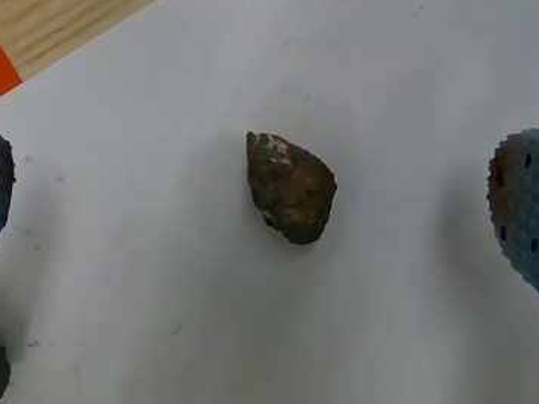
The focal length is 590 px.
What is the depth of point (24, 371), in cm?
15.8
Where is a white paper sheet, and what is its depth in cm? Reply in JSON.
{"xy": [202, 361], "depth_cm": 15.6}
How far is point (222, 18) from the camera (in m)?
0.139
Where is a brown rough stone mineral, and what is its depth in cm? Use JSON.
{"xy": [292, 186], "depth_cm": 12.6}
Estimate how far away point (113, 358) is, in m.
0.157
